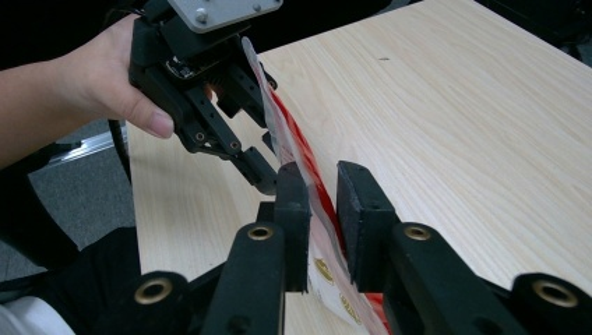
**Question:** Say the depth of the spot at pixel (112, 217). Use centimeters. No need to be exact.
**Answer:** 103 cm.

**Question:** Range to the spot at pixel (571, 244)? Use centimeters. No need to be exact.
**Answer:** 27 cm.

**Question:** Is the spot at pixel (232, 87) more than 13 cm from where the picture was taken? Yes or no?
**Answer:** Yes.

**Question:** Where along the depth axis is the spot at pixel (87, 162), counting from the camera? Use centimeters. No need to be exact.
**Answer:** 118 cm.

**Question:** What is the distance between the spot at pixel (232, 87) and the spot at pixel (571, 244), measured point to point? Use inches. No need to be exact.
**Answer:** 13 in.

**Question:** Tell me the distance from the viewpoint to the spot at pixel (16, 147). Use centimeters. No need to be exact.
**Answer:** 28 cm.

